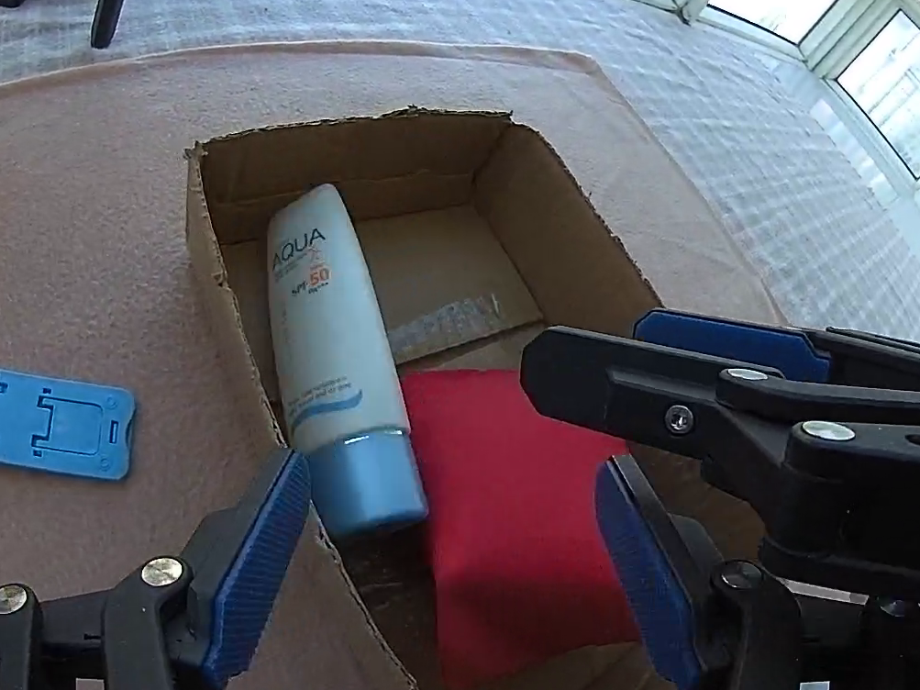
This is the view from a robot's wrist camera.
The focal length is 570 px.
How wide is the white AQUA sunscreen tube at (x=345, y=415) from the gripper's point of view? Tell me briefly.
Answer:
Around 1.7 inches across.
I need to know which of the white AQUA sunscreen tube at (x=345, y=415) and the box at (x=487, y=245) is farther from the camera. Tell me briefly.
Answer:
the box
